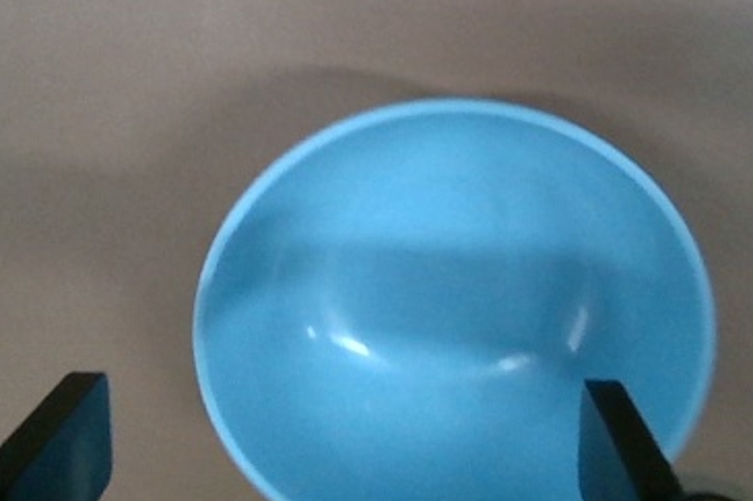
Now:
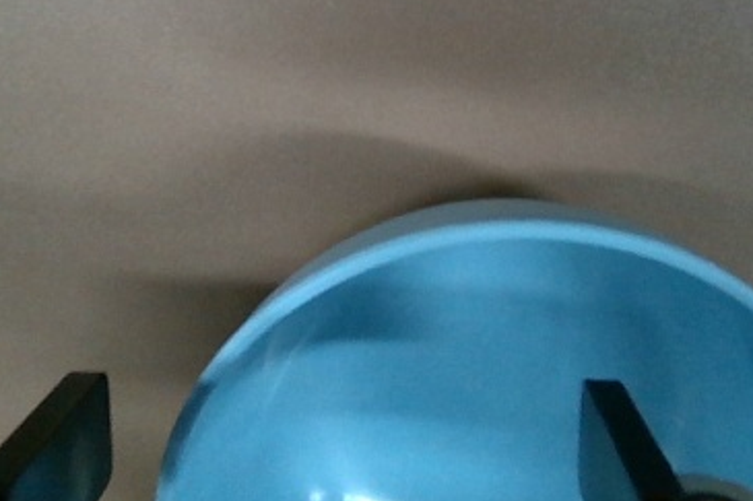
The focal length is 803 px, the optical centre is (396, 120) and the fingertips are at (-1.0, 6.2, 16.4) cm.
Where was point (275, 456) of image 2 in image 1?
[277, 312]
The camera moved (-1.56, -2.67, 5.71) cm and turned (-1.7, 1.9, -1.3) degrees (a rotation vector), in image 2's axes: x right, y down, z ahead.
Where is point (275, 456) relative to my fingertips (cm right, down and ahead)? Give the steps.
Match in image 1: (277, 312)
Lens distortion: small
Corrected for the turn = (277, 312) rotated by (1.7, -1.9, 1.3) degrees = (246, 285)
Parallax in y = 285 - 456 = -171 px
Pixels from centre = 285 - 120 = 165 px
Depth = (focal length · move down - pixels from centre · move ahead) / parallax = (803 · (-2.67) - 165 · 5.71) / (-171) = (-2144.01 - 942.15) / (-171) = -3086.16 / (-171) = 18.0 cm
Right of the camera = (x - centre x) · depth / focal length = (275 - 396) · 18.0 / 803 = -2.7 cm
Down from the camera = (y - centre y) · depth / focal length = (456 - 120) · 18.0 / 803 = 7.5 cm
Offset = (right, down, depth) - fingertips = (-2.7, 7.5, 18.0) - (-1.0, 6.2, 16.4) = (-1.7, 1.3, 1.6) cm
If I closed now, would that point be between the fingertips? maybe
